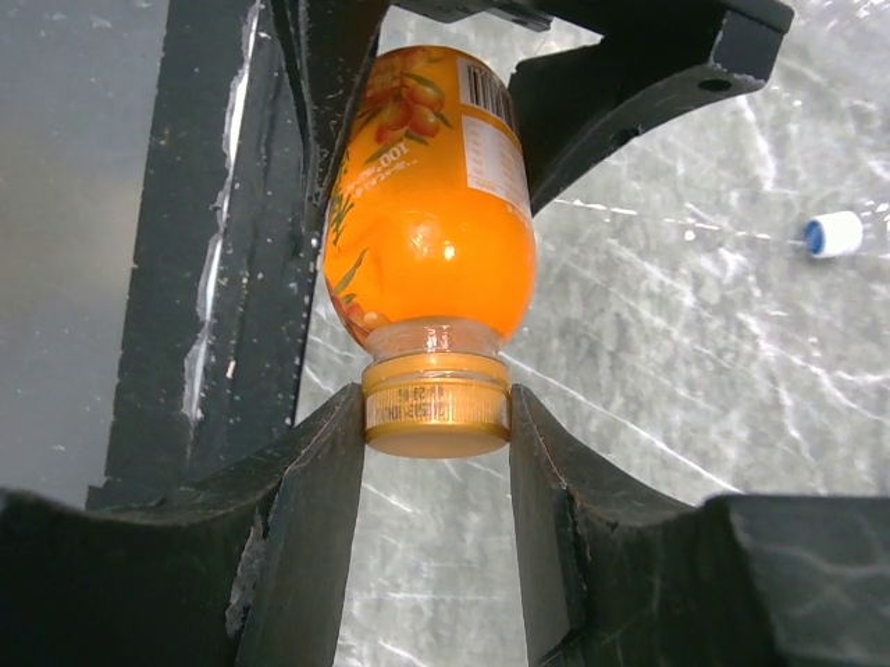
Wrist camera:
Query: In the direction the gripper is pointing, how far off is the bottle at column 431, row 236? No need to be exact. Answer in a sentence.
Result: The along-axis distance from the fingertips to the bottle at column 431, row 236 works out to 3 cm.
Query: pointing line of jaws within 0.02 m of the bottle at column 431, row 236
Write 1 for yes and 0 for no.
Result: 0
